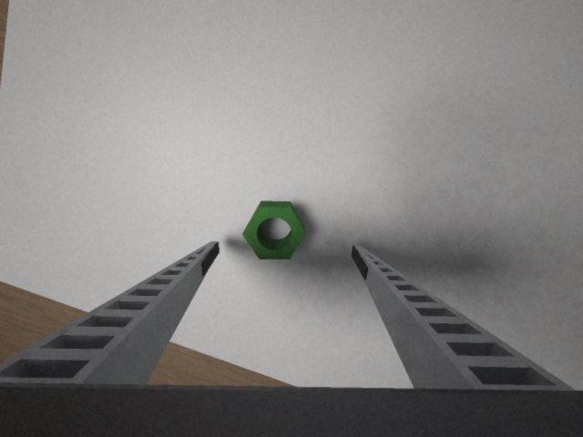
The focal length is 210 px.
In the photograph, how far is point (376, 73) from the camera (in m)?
0.139

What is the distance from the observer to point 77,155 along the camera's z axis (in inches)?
5.95

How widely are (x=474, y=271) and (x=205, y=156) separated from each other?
0.236m

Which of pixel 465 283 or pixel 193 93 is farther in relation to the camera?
pixel 465 283

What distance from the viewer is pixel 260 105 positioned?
143mm

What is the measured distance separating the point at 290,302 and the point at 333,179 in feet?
0.368

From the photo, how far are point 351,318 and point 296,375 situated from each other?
0.278 feet

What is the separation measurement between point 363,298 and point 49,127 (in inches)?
10.52

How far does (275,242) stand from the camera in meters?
0.165

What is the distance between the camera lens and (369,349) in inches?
8.07

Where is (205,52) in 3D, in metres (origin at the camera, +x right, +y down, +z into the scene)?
(-0.054, -0.104, 0.134)

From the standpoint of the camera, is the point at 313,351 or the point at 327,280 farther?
the point at 313,351

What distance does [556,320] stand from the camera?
0.198 m

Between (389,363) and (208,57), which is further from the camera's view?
(389,363)

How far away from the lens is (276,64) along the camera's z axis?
136mm

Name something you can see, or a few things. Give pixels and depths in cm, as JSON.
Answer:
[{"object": "nut", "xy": [269, 244], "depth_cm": 15.9}]

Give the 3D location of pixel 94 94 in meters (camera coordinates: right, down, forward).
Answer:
(-0.129, -0.081, 0.140)

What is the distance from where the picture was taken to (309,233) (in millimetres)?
170
